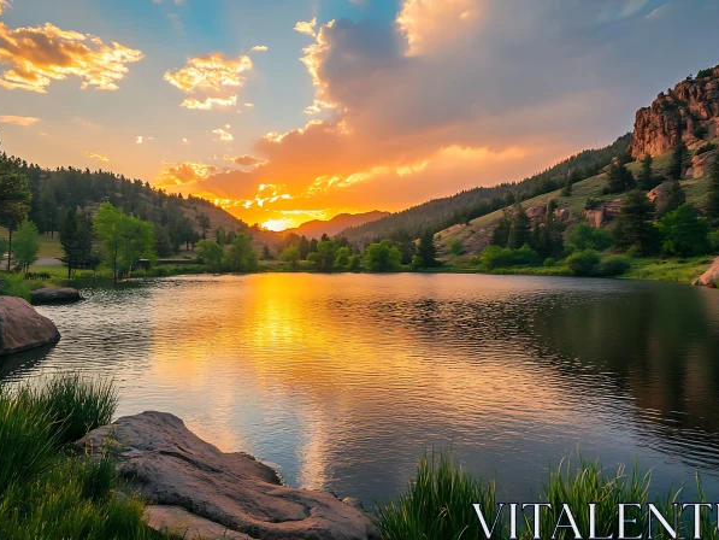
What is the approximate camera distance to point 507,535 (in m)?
7.08

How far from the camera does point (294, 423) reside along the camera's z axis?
1539 centimetres

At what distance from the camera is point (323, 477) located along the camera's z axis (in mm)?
11599

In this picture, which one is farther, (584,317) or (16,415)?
(584,317)

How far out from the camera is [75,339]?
28.0 m

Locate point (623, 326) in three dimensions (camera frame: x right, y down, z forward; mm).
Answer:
(19311, 4160, 37705)

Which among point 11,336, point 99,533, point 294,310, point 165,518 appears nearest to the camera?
point 99,533

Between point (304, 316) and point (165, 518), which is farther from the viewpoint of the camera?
point (304, 316)

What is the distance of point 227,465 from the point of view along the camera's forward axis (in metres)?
10.3

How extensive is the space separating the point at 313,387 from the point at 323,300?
37.6 m

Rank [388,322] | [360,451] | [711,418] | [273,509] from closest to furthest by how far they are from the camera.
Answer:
[273,509] → [360,451] → [711,418] → [388,322]

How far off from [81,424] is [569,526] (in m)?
9.99

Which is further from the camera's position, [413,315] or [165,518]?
[413,315]

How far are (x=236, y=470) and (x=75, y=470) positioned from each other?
3.80 metres

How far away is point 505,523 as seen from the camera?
7457 mm

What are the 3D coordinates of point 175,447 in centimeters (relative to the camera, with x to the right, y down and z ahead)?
(-389, 375, 978)

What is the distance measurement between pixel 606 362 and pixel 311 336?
1688 centimetres

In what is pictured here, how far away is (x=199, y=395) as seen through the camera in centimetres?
1809

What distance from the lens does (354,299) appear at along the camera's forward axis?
58.7 m

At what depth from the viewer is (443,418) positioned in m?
16.3

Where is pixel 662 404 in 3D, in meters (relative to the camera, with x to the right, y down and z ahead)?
(10.89, 4.87, 18.62)

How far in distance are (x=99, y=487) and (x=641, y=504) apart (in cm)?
771

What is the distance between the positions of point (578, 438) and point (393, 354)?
40.5 ft
